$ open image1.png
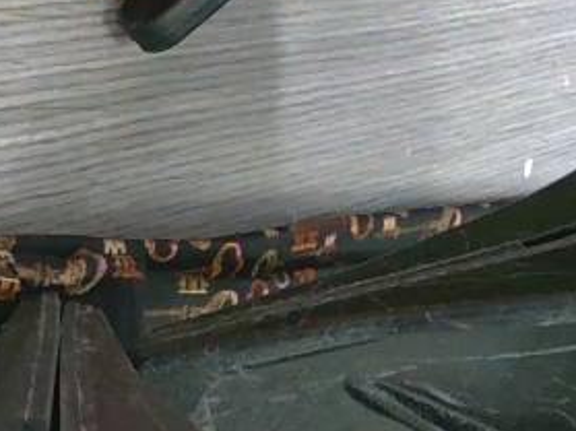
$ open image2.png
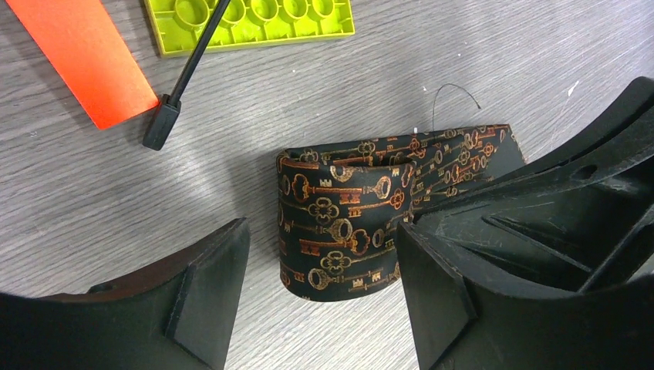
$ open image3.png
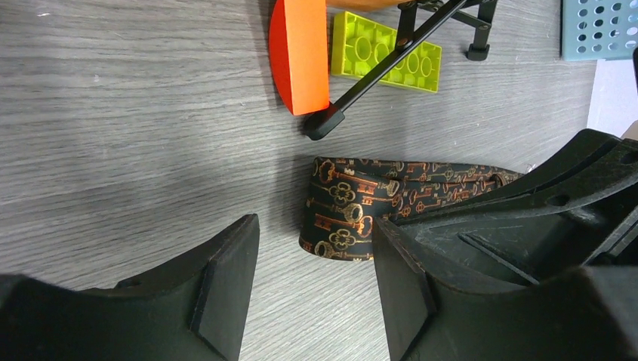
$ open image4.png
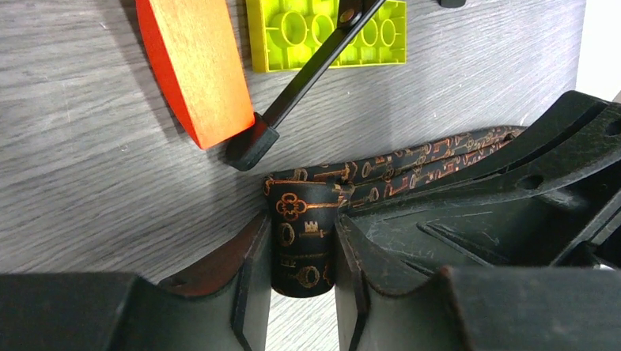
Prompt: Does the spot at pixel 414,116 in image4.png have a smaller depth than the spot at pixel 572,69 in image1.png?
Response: Yes.

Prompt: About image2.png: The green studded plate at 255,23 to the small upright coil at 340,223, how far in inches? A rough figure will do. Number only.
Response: 4

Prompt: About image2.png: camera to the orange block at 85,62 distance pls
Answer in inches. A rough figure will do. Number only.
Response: 5

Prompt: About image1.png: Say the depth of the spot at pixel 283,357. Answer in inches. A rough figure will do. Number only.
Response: 5

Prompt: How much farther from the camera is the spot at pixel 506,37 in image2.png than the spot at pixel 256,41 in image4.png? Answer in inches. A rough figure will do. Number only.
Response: 6

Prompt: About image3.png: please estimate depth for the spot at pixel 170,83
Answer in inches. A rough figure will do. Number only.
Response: 5

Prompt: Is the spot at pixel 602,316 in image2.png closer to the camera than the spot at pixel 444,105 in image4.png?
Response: Yes.

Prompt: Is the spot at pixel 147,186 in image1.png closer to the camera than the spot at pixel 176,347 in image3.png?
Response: No.

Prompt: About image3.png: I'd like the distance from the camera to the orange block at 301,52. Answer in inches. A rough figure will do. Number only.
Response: 6

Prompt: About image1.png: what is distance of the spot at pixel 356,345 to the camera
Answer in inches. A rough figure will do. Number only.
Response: 5

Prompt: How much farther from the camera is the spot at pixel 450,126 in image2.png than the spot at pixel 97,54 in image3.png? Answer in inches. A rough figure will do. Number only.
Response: 5

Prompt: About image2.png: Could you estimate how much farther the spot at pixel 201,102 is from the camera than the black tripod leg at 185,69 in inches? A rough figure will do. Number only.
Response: 1

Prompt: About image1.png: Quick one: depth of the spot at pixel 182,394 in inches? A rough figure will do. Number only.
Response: 5

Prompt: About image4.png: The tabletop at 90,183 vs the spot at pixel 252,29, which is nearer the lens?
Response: tabletop at 90,183

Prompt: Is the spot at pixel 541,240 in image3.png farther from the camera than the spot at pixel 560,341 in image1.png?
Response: Yes.

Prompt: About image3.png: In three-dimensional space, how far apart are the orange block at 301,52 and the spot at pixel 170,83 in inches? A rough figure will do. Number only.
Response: 2

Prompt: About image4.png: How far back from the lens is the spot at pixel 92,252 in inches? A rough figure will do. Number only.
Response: 4

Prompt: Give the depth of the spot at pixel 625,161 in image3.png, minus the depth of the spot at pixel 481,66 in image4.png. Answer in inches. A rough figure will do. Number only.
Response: -6

